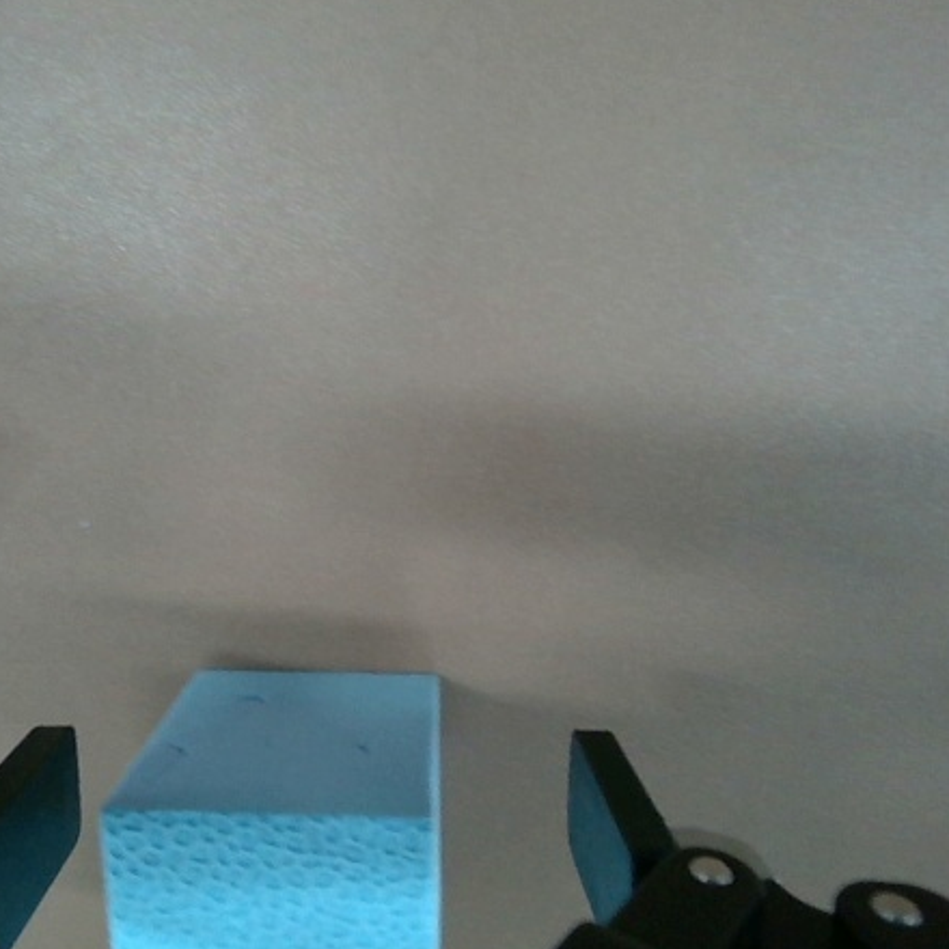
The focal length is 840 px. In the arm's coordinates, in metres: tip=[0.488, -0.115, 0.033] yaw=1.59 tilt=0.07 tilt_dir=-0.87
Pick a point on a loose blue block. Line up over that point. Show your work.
Loose blue block: at (279, 820)
Going straight down, the gripper lands at: (323, 778)
Offset right in the image ~ -0.005 m
Offset up in the image ~ 0.002 m
Image right, in the arm's axes = (cos(yaw), sin(yaw)) = (cos(1.59), sin(1.59)) = (-0.019, 1.000)
Image up, in the arm's axes = (-sin(yaw), cos(yaw)) = (-1.000, -0.019)
Move = offset right * image right + offset up * image up = -0.005 * (-0.019, 1.000) + 0.002 * (-1.000, -0.019) = (-0.002, -0.005) m
Target = tip + move = (0.488, -0.115) + (-0.002, -0.005) = (0.486, -0.120) m
Distance to move = sqrt((-0.002)**2 + (-0.005)**2) = 0.005 m
Lined up already (within 0.02 m)? 0.005 < 0.02, so yes
